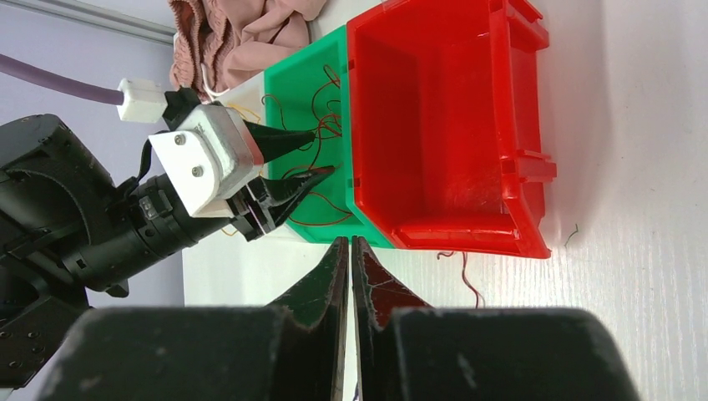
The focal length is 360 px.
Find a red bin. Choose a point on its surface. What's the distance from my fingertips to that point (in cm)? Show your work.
Where the fingertips would meet: pixel (348, 242), depth ≈ 15.0 cm
Red bin: pixel (453, 167), depth ≈ 29.8 cm
Ahead = object depth - fingertip depth = 29.8 - 15.0 = 14.8 cm
Right of the fingertips ≈ 8.5 cm
Down from the fingertips ≈ -4.5 cm
Distance = √(ahead² + right² + down²) = √(14.8² + 8.5² + (-4.5)²) = 17.7 cm
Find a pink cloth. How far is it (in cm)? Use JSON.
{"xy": [240, 33], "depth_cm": 47.1}
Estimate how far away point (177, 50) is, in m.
0.531
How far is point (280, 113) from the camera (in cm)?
35.6
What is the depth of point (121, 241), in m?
0.234
